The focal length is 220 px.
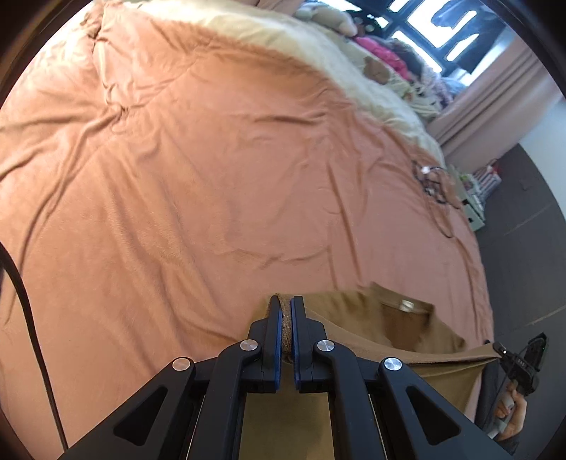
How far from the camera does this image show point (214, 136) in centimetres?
30.7

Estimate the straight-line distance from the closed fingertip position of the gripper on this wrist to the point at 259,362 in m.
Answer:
0.06

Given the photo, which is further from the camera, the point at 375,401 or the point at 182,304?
the point at 182,304

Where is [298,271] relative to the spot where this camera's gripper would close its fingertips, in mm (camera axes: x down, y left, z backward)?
(-3, -18, -133)

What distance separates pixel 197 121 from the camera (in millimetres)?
307

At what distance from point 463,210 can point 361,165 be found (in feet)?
2.35

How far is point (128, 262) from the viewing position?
0.18 meters

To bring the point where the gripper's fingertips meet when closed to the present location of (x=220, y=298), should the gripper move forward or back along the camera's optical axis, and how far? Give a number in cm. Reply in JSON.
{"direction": "forward", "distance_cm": 7.8}

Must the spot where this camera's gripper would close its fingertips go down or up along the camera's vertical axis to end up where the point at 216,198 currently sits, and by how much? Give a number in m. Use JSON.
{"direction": "up", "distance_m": 0.093}

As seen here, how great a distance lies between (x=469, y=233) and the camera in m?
0.66

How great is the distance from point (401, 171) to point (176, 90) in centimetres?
60.2

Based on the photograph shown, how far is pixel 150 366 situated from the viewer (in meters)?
0.15

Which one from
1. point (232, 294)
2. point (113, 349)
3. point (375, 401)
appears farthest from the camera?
point (232, 294)

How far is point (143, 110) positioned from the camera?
26.3 centimetres

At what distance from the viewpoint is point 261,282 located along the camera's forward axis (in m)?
0.24

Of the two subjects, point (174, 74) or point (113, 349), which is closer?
point (113, 349)

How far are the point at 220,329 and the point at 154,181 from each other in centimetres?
19.1

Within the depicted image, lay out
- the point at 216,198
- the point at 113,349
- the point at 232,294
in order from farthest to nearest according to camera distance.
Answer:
the point at 216,198 > the point at 232,294 > the point at 113,349

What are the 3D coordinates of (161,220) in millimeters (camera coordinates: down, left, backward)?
(-28, 134, -212)

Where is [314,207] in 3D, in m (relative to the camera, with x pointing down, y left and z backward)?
(-0.059, -0.047, -0.328)

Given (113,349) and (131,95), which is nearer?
(113,349)

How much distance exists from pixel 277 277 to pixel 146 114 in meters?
0.34

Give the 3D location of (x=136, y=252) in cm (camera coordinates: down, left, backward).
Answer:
(0.7, 15.0, -18.5)

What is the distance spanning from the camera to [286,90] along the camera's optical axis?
0.46 metres

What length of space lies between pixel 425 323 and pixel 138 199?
1.565 feet

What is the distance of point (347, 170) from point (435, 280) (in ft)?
1.06

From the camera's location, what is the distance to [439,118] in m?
1.00
